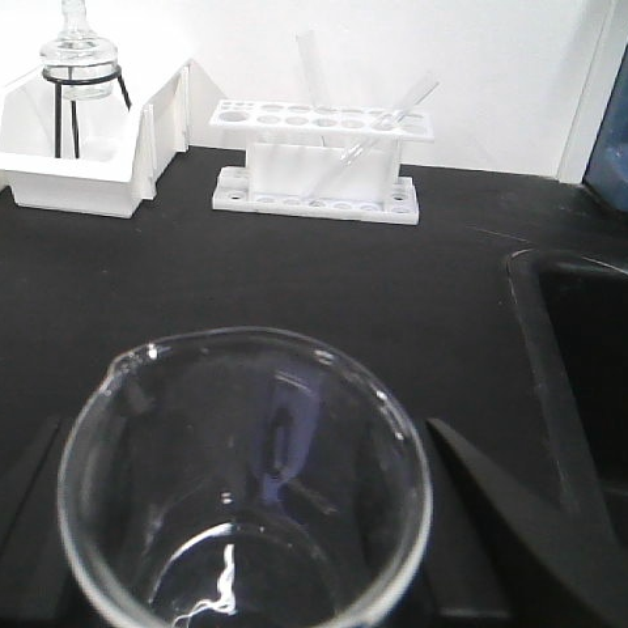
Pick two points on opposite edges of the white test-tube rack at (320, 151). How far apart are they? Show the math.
Physical size: about 11.0 cm
Edges: (316, 217), (323, 107)
Apparent size = sqrt((323 - 316)^2 + (217 - 107)^2) = 110 px
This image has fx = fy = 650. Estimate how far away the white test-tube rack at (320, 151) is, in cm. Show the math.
Distance = focal length * physical size / apparent size = 650 * 11.0 / 110 = 65.0 cm
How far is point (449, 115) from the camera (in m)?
0.747
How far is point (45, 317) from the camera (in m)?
0.531
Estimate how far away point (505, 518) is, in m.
0.086
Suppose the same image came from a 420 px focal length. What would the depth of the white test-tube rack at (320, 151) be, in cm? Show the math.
Distance = focal length * physical size / apparent size = 420 * 11.0 / 110 = 42.0 cm
